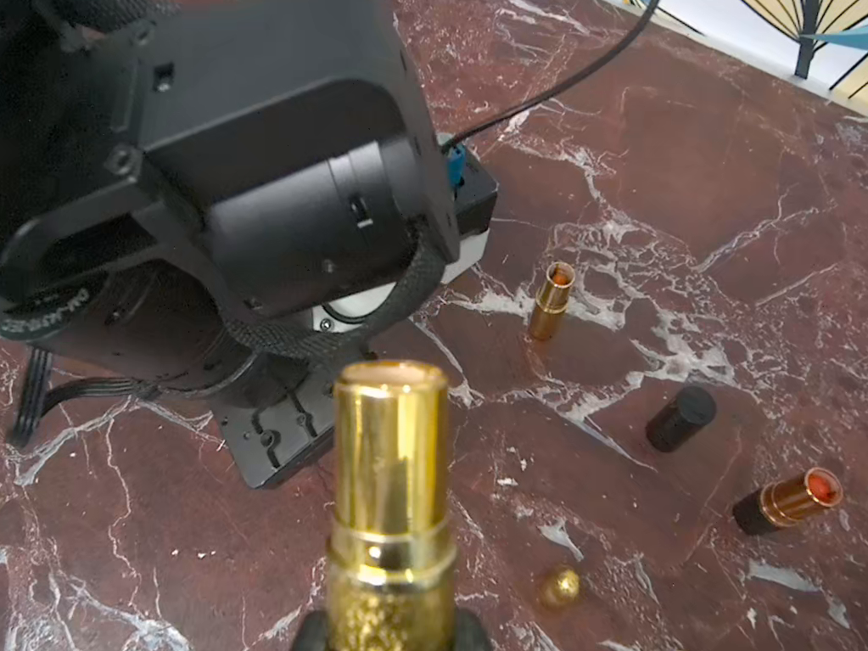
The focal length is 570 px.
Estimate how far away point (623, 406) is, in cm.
34.9
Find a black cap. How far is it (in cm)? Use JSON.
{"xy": [685, 415], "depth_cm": 29.8}
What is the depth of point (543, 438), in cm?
34.2
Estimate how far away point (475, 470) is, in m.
0.336
